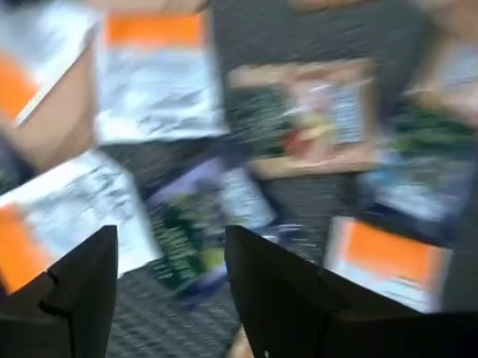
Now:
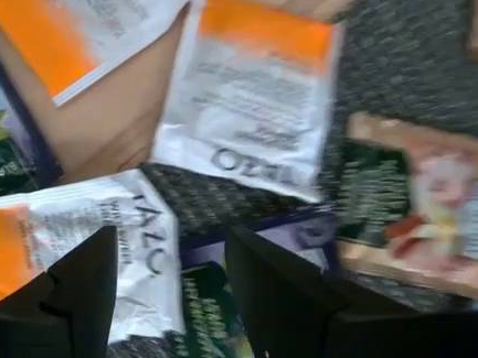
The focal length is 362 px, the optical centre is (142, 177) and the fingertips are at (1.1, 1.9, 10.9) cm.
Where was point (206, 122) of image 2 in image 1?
[128, 103]
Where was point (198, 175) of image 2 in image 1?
[135, 145]
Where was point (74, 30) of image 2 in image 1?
[17, 67]
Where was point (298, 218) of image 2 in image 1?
[216, 153]
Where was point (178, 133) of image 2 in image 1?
[111, 116]
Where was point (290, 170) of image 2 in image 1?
[198, 119]
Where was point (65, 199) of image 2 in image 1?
[42, 188]
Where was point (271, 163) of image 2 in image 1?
[184, 118]
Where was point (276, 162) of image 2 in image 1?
[187, 116]
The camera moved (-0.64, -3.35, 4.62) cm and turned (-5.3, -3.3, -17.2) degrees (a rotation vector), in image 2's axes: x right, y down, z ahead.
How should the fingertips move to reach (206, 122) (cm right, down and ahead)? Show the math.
Same point in image 1: (128, 103)
Lens distortion: small
Without the rotation = (128, 103) rotated by (5.3, 3.3, 17.2) degrees = (177, 70)
Shift in y = 70 − 122 = -52 px
Pixels from centre = 70 − 177 = -107 px
Depth = (focal length × move down − pixels from centre × move ahead) ÷ shift = (362 × (-3.35) − (-107) × 4.62) ÷ (-52) = (-1212.7 − (-494.34)) ÷ (-52) = -718.36 ÷ (-52) = 13.8 cm
Right of the camera = (x − centre x) × depth ÷ focal length = (206 − 142) × 13.8 ÷ 362 = 2.4 cm
Down from the camera = (y − centre y) × depth ÷ focal length = (122 − 177) × 13.8 ÷ 362 = -2.1 cm
Offset = (right, down, depth) − fingertips = (2.4, -2.1, 13.8) − (1.1, 1.9, 10.9) = (1.3, -4.0, 2.9) cm
Between the fingers? no
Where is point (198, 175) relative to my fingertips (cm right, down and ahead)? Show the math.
Same point in image 1: (135, 145)
Lens distortion: small
Without the rotation = (135, 145) rotated by (5.3, 3.3, 17.2) degrees = (171, 114)
Shift in y = 114 − 175 = -61 px
Pixels from centre = 114 − 177 = -63 px
Depth = (focal length × move down − pixels from centre × move ahead) ÷ shift = (362 × (-3.35) − (-63) × 4.62) ÷ (-61) = (-1212.7 − (-291.06)) ÷ (-61) = -921.64 ÷ (-61) = 15.1 cm
Right of the camera = (x − centre x) × depth ÷ focal length = (198 − 142) × 15.1 ÷ 362 = 2.3 cm
Down from the camera = (y − centre y) × depth ÷ focal length = (175 − 177) × 15.1 ÷ 362 = -0.1 cm
Offset = (right, down, depth) − fingertips = (2.3, -0.1, 15.1) − (1.1, 1.9, 10.9) = (1.2, -2.0, 4.2) cm
Between the fingers? no
